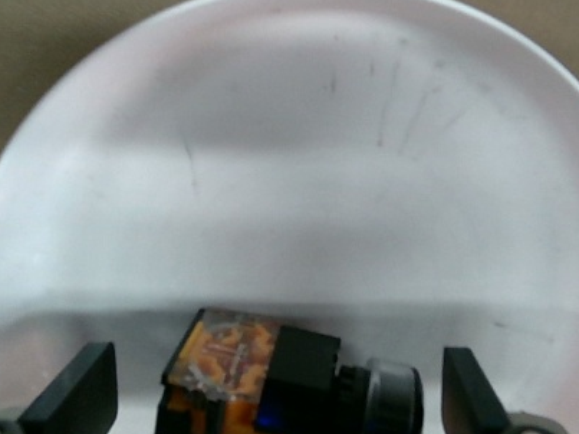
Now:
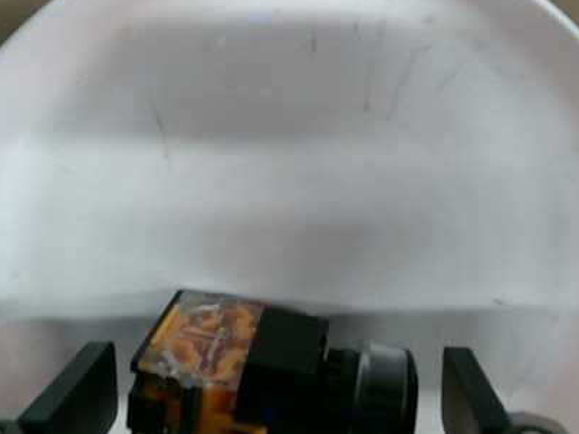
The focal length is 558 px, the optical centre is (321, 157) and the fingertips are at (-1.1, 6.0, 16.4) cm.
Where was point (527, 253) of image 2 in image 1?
[526, 273]
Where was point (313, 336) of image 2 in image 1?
[327, 354]
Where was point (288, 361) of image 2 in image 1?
[304, 377]
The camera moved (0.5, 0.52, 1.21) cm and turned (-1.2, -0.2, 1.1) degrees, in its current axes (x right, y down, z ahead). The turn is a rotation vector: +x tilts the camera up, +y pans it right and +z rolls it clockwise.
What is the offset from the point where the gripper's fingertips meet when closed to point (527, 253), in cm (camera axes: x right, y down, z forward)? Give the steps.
Same point in image 1: (526, 273)
Lens distortion: small
Without the rotation = (526, 273) rotated by (1.2, 0.2, -1.1) degrees = (529, 257)
Disparity in y = 257 - 253 = 4 px, too small to triangulate
Estimated depth ≈ 15.8 cm
Right of the camera = (x - centre x) × depth / focal length = (527 - 321) × 15.8 / 558 = 5.8 cm
Down from the camera = (y - centre y) × depth / focal length = (253 - 157) × 15.8 / 558 = 2.7 cm
From the fingertips = (right, down, depth) - fingertips = (5.8, 2.7, 15.8) - (-1.1, 6.0, 16.4) = (6.9, -3.3, -0.6) cm
Is that point where the fingertips would close? no
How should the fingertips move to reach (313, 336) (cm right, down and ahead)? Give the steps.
Same point in image 1: (327, 354)
Lens distortion: small, but the shift is too small to rely on once the turn is undone
Estimated depth ≈ 14.4 cm
Right of the camera = (x - centre x) × depth / focal length = (313 - 321) × 14.4 / 558 = -0.2 cm
Down from the camera = (y - centre y) × depth / focal length = (336 - 157) × 14.4 / 558 = 4.6 cm
From the fingertips = (right, down, depth) - fingertips = (-0.2, 4.6, 14.4) - (-1.1, 6.0, 16.4) = (0.9, -1.4, -2.0) cm
Is that point where the fingertips would close? maybe
